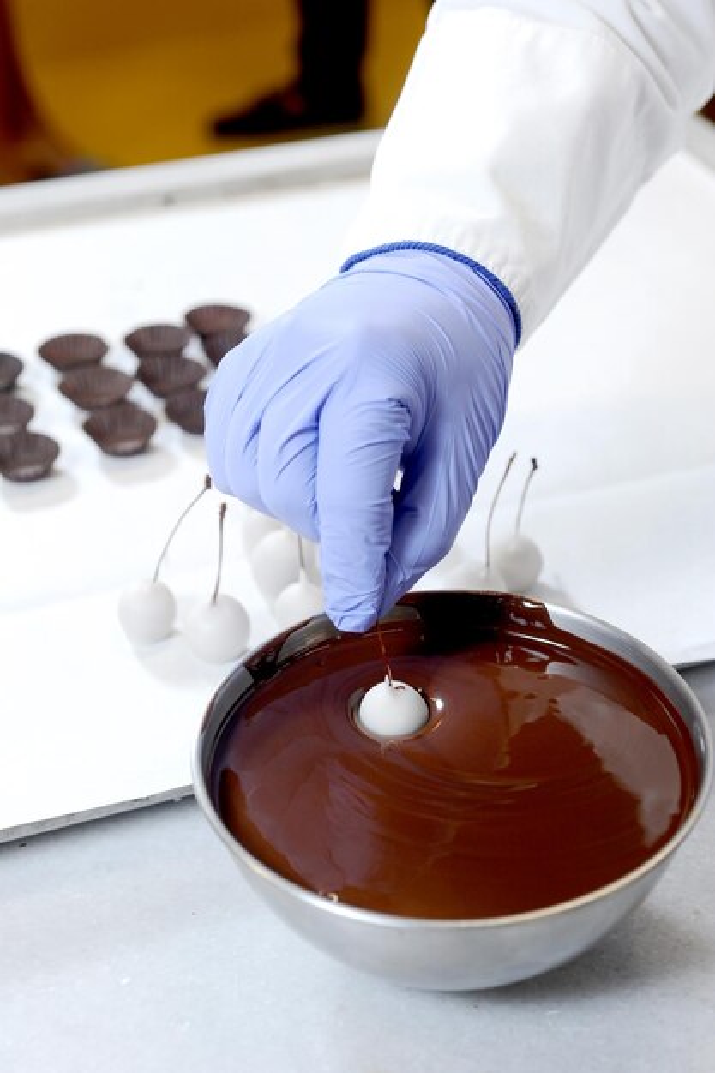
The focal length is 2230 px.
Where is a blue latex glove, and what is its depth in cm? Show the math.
Location: (367, 420)
Opposite edges: (326, 609), (429, 252)
Size in pixels = sqrt((429 - 326)^2 + (609 - 252)^2) = 372 px
True size ≈ 16.9 cm
Distance = focal length * true size / size in pixels = 2230 * 16.9 / 372 = 101.3 cm
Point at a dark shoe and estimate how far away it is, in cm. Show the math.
Location: (285, 115)
Opposite edges: (213, 122), (360, 110)
Size in pixels = sqrt((360 - 213)^2 + (122 - 110)^2) = 147 px
True size ≈ 19.2 cm
Distance = focal length * true size / size in pixels = 2230 * 19.2 / 147 = 291.3 cm
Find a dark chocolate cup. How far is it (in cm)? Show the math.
Location: (120, 429)
Opposite edges: (83, 427), (155, 431)
Size in pixels = sqrt((155 - 83)^2 + (431 - 427)^2) = 72 px
True size ≈ 4.3 cm
Distance = focal length * true size / size in pixels = 2230 * 4.3 / 72 = 133.2 cm
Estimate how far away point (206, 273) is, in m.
1.52
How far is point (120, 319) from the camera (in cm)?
146.6
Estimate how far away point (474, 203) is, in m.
1.09
